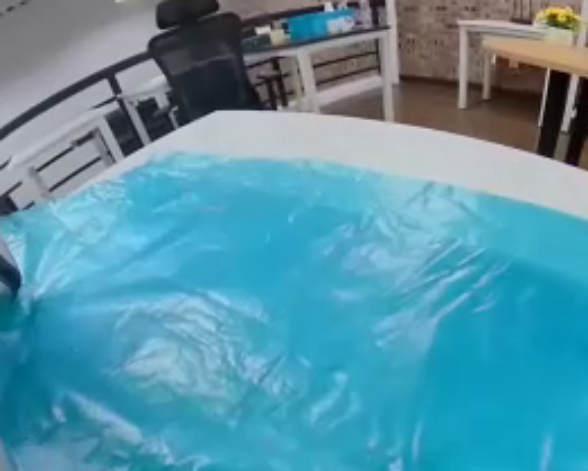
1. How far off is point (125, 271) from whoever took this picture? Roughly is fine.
0.27m
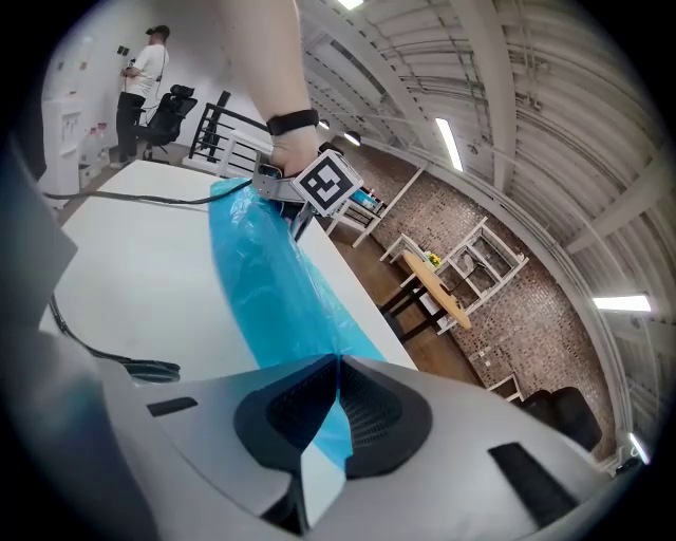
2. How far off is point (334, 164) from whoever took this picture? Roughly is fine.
0.17m
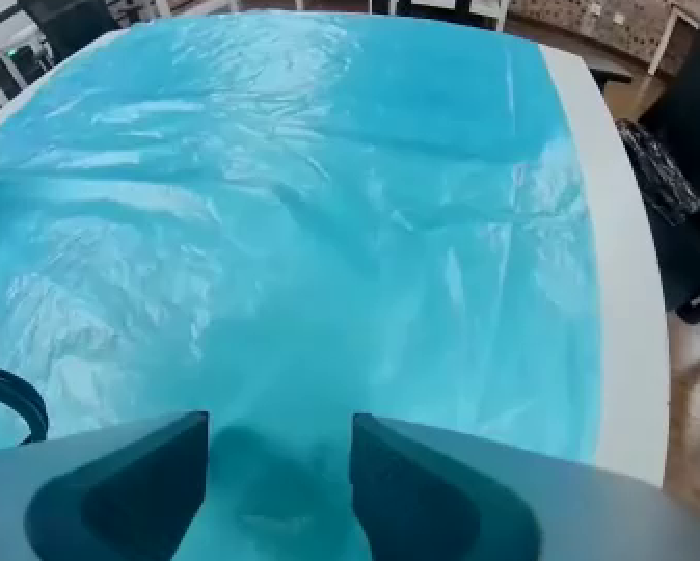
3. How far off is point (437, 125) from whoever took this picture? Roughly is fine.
0.20m
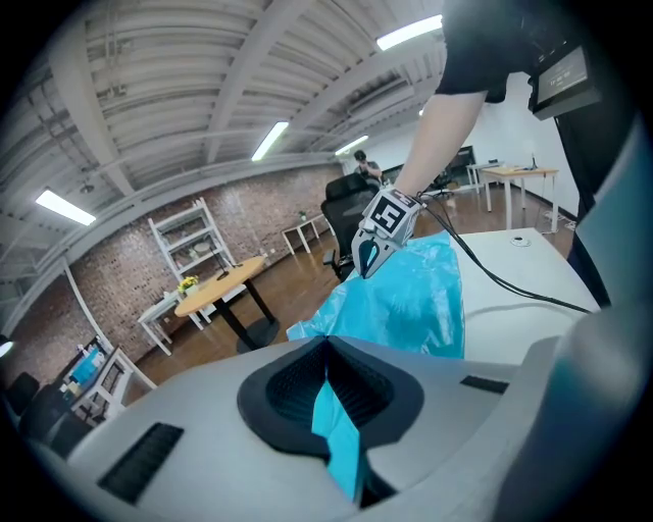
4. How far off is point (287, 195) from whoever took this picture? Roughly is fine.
4.27m
